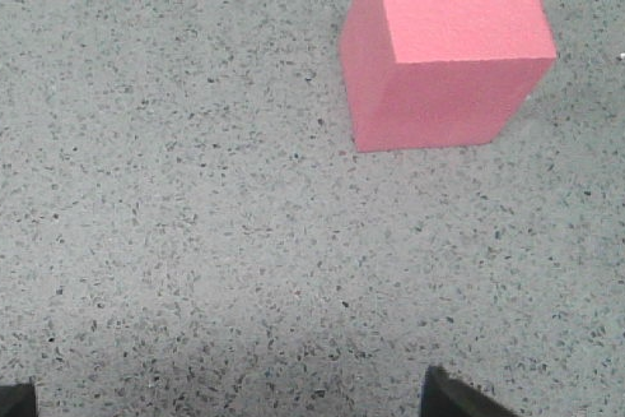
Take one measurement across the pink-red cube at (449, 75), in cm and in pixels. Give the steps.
True size: about 7.9 cm
Edges: (344, 75), (541, 75)
Size in the image = 541 - 344 = 197 px
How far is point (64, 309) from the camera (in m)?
0.243
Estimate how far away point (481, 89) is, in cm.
23.7
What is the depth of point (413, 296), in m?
0.249
